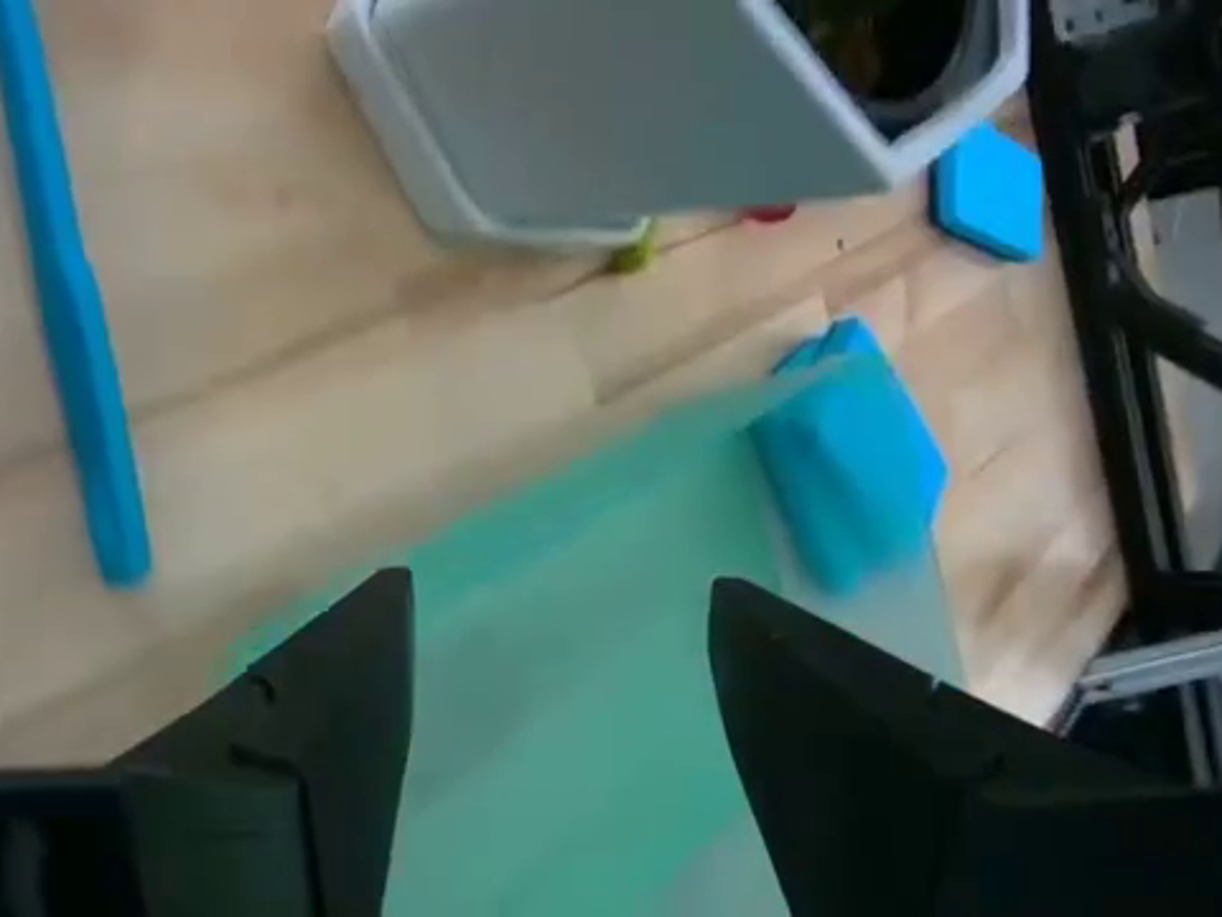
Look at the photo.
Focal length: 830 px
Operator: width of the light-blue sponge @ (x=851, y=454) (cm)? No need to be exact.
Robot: 7 centimeters
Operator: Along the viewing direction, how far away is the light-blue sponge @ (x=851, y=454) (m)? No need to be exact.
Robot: 0.35 meters
